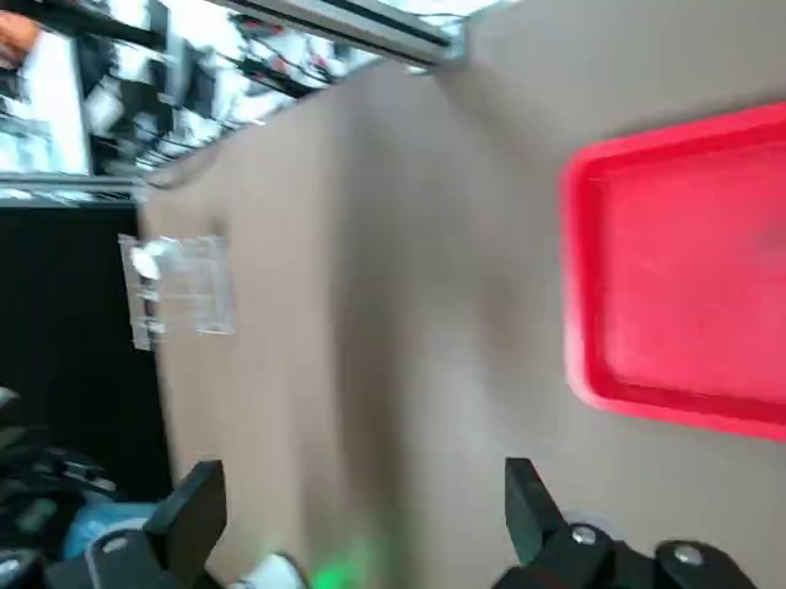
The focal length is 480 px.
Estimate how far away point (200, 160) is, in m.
1.088
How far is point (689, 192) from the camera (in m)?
0.424
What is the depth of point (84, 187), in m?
1.368
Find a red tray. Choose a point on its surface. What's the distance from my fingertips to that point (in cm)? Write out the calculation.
Where the fingertips would meet: at (368, 463), depth ≈ 15.6 cm
Red tray: at (676, 211), depth ≈ 43.3 cm
Ahead = object depth - fingertip depth = 43.3 - 15.6 = 27.7 cm
Right of the fingertips ≈ 26.7 cm
Down from the fingertips ≈ -13.3 cm
Distance = √(ahead² + right² + down²) = √(27.7² + 26.7² + (-13.3)²) = 40.7 cm
